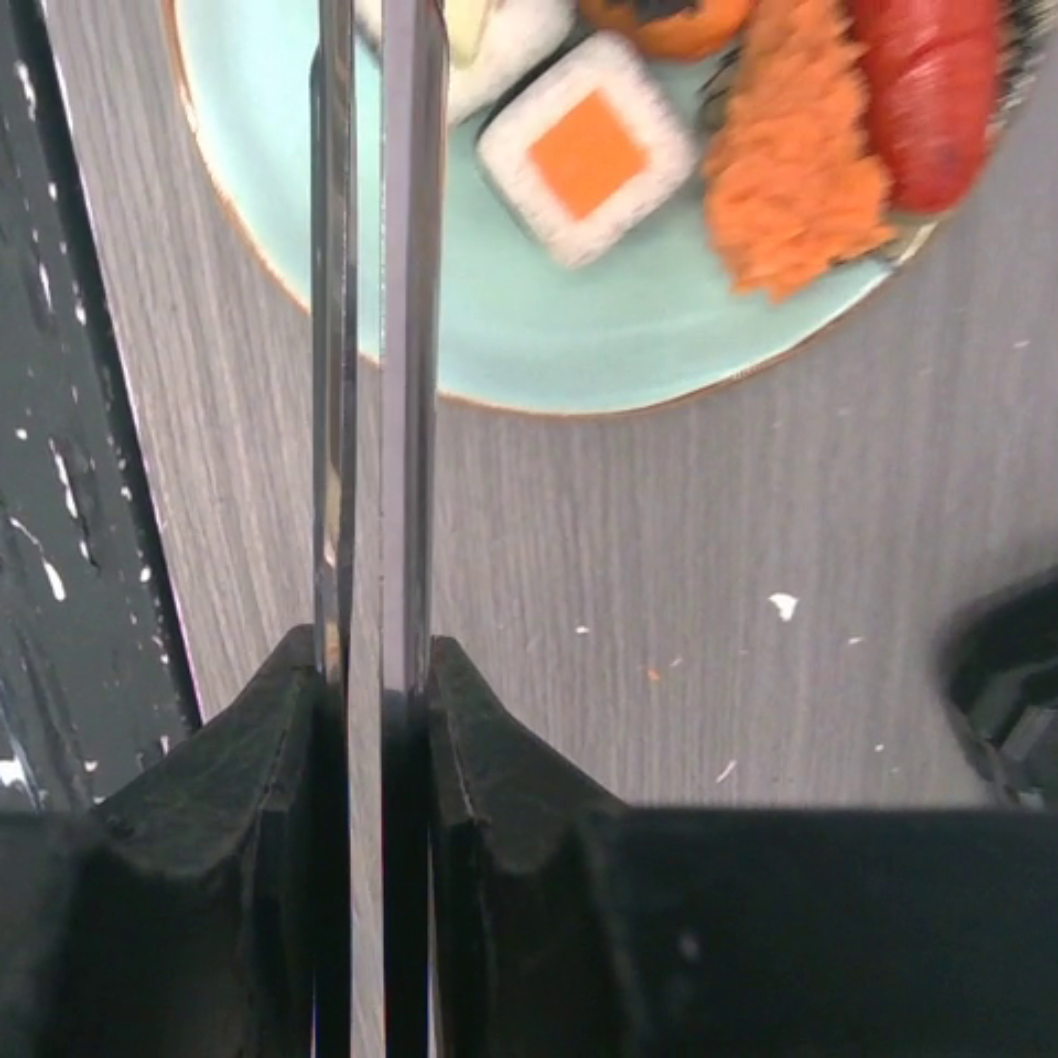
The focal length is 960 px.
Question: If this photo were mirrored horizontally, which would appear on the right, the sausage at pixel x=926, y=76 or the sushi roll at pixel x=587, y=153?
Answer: the sushi roll

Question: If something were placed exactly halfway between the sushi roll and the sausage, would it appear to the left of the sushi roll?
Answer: no

